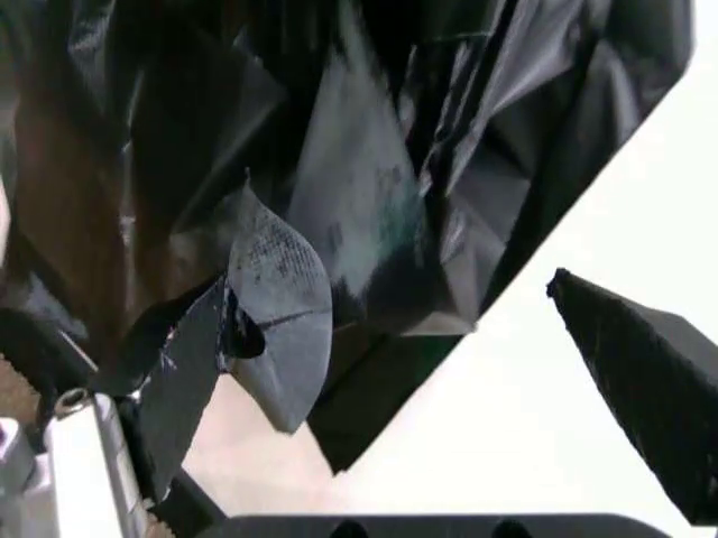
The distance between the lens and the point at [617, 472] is 0.285m.
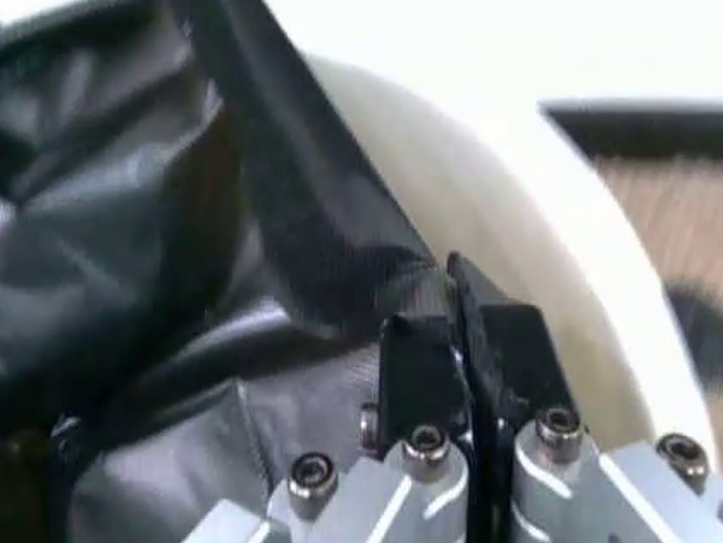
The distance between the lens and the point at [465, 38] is 0.443m.
